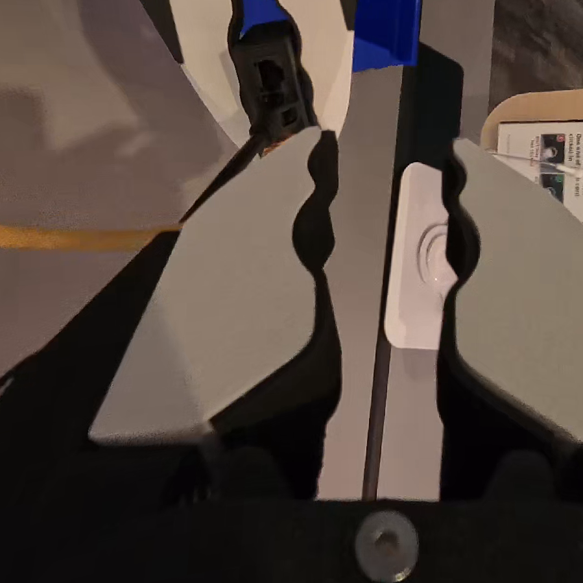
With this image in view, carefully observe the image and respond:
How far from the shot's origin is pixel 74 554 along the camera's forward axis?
0.062 metres

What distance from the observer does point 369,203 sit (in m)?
0.591

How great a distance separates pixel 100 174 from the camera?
0.439 meters

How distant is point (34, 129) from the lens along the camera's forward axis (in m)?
0.412

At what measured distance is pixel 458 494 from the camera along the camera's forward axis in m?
0.661

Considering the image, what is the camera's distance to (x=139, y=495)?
0.065m

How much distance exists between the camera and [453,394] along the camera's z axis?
0.239ft
